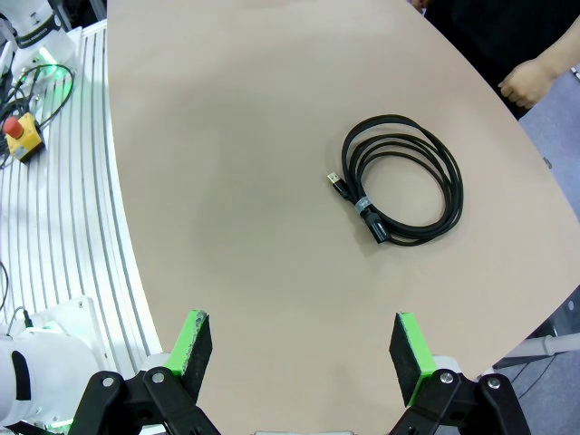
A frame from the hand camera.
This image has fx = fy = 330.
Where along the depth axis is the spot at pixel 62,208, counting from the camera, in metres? 0.518m
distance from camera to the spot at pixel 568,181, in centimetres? 145.9cm
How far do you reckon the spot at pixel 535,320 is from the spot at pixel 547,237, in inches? 4.8in
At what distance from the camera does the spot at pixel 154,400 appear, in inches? 3.1in
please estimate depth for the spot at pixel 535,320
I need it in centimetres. 32.3cm
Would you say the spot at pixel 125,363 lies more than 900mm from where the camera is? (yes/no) no
